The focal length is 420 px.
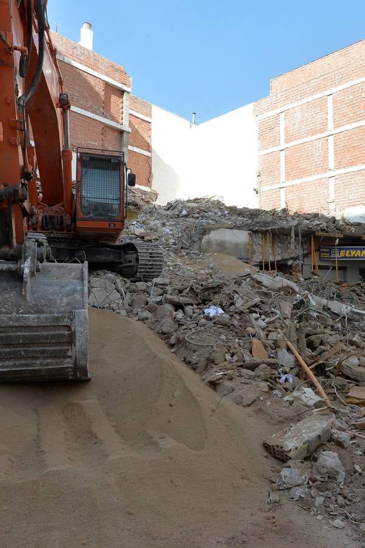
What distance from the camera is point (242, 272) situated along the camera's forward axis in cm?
940

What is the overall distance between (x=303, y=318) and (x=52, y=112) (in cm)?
409

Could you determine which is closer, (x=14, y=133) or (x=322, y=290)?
(x=14, y=133)

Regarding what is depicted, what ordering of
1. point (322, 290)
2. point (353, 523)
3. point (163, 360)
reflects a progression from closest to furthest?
1. point (353, 523)
2. point (163, 360)
3. point (322, 290)

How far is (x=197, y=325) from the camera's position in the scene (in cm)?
511

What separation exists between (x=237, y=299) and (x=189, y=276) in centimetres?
280

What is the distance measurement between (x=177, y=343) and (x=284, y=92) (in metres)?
18.9

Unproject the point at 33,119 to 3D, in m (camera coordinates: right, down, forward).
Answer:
(-1.64, -1.70, 4.67)

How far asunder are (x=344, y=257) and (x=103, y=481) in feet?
40.7

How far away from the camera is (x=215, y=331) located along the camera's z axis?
16.2ft

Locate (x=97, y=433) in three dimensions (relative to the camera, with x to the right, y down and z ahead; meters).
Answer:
(-0.56, 1.04, 2.78)

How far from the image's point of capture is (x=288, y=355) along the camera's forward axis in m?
4.66

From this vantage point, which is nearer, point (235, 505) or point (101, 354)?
point (235, 505)

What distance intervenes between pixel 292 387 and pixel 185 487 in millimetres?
2092

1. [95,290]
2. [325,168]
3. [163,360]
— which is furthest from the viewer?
[325,168]

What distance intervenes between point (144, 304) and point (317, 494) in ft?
12.5

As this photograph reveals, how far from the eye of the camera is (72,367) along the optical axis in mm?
2918

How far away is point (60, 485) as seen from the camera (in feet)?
7.02

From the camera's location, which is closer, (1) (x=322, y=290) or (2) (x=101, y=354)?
(2) (x=101, y=354)

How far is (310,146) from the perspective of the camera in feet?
64.2

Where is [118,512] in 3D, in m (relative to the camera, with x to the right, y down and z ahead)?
(-0.31, 1.14, 2.04)

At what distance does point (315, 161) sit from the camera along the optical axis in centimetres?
1938

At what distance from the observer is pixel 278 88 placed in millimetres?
21438
